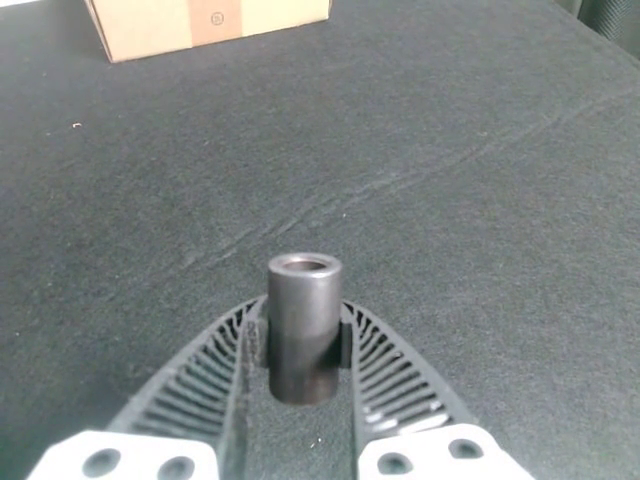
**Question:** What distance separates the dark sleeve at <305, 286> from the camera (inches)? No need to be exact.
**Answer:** 4 inches

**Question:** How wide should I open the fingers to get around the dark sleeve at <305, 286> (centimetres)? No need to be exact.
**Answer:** 2 centimetres

